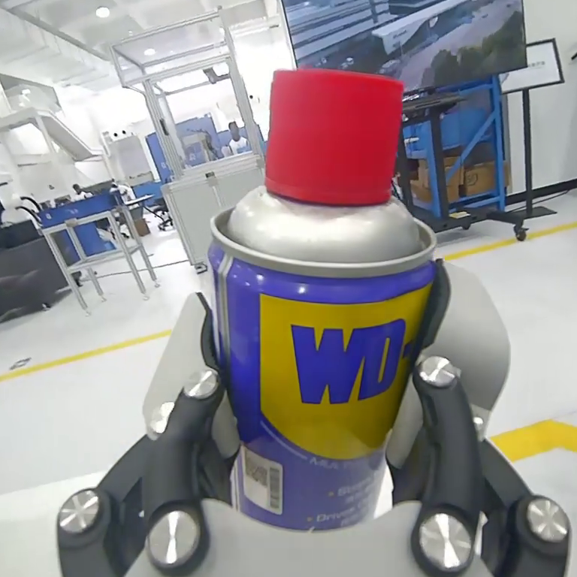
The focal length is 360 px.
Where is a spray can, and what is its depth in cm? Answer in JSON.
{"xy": [321, 265], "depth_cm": 7.5}
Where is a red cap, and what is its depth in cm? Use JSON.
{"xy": [334, 125], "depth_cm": 7.5}
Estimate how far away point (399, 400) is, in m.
0.095
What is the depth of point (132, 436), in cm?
153.1
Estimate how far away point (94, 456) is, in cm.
145.9
